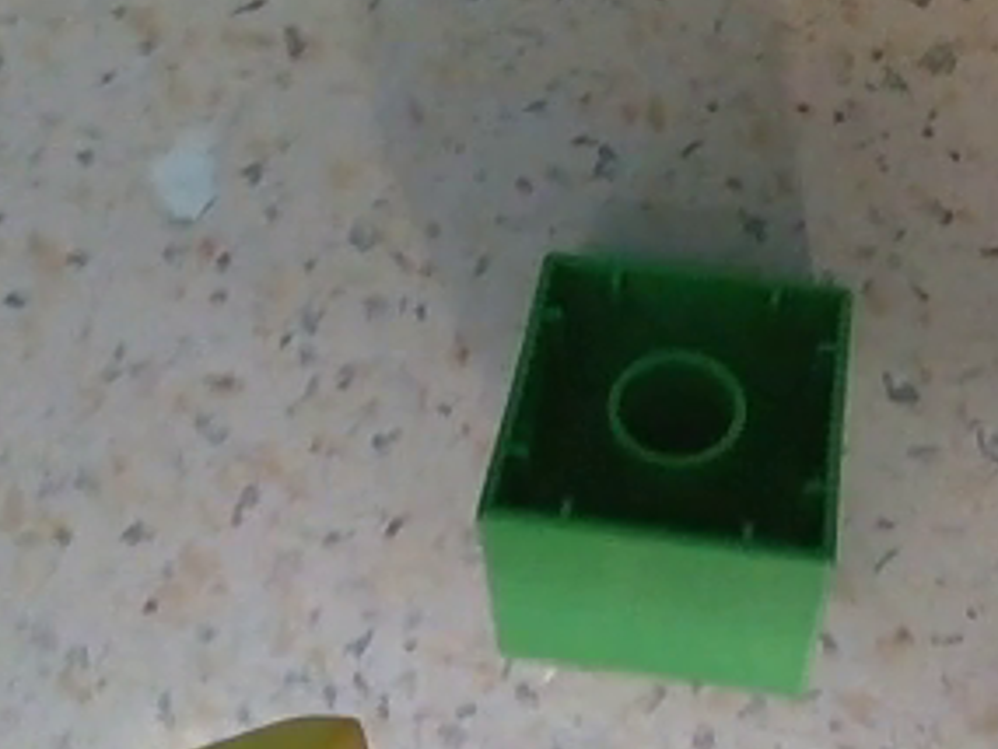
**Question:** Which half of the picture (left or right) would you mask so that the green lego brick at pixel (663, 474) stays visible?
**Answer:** left

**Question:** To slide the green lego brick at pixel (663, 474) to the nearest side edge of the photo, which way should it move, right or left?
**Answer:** right

